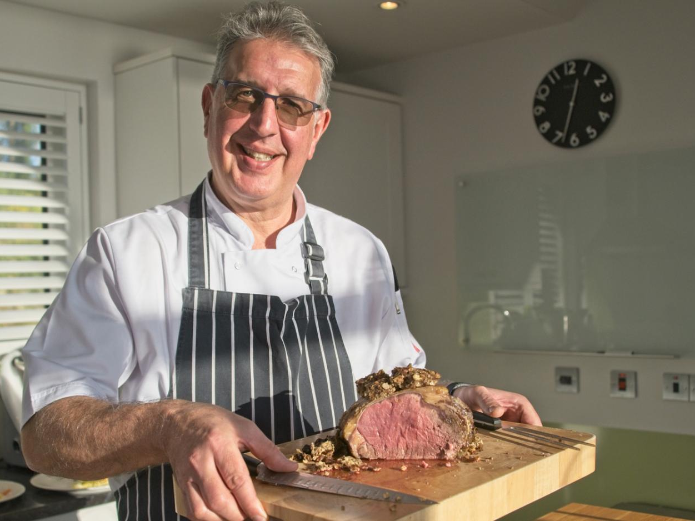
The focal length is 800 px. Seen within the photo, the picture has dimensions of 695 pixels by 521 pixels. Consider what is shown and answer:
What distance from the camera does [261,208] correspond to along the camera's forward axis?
1.58 metres

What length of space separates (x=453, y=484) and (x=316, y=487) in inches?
7.8

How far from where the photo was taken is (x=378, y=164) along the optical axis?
3.95 m

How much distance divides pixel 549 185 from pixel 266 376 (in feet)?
7.49

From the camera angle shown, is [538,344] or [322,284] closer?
[322,284]

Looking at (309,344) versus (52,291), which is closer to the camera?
(309,344)

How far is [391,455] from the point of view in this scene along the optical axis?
1304 millimetres

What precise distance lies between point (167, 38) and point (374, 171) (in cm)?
115

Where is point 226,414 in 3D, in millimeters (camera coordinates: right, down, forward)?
(-160, 205, 1068)

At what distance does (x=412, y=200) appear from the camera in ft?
13.3

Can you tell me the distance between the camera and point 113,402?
129 centimetres

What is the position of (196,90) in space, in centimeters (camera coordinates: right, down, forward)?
(-59, -66, 311)

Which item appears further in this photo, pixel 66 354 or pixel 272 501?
pixel 66 354

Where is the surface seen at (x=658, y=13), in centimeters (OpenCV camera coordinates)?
(123, -98, 318)

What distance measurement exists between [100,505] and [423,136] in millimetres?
2312

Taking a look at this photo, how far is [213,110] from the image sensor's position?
1.55 m

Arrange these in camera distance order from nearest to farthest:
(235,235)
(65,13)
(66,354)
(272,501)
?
(272,501)
(66,354)
(235,235)
(65,13)

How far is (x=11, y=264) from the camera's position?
10.0ft

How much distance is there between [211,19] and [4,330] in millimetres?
1457

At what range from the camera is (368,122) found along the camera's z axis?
12.7ft

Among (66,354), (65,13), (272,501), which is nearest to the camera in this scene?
(272,501)

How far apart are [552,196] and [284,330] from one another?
221 centimetres

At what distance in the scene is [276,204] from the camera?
5.22ft
